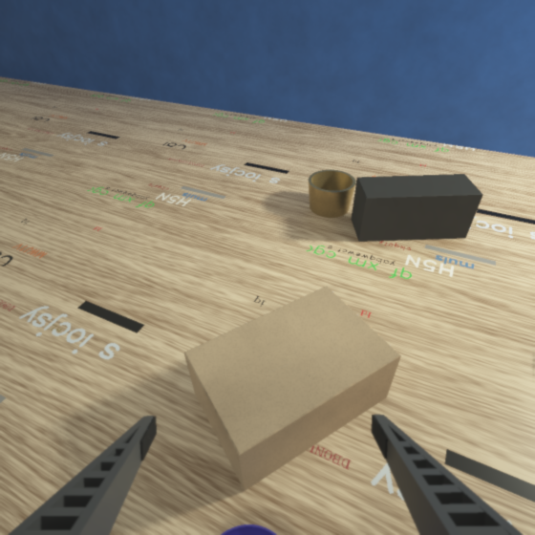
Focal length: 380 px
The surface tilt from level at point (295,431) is 90°.
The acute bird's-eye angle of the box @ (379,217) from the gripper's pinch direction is 1°.
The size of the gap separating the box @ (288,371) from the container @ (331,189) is 173 millimetres.
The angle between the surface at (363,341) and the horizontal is 0°.
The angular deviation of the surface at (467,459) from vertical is 90°.
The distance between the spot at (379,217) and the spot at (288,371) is 230 millimetres.
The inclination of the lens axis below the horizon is 41°.
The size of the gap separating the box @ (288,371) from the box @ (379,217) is 136 millimetres.
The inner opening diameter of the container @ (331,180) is 50 millimetres.
